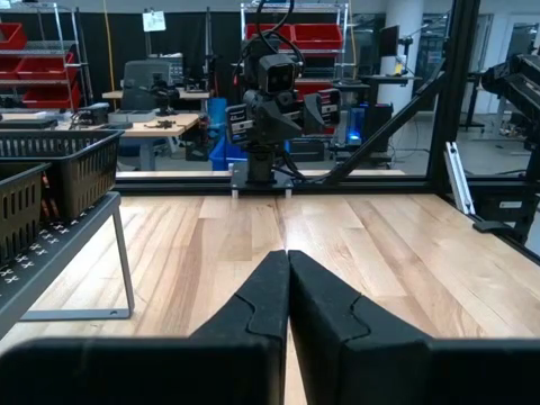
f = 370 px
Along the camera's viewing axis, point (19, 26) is 3.74 meters out.
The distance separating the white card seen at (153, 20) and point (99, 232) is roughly 3.95 meters.
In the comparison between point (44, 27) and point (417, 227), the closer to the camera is point (417, 227).
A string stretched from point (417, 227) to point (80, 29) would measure 4.37 meters.
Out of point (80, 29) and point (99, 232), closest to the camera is point (99, 232).
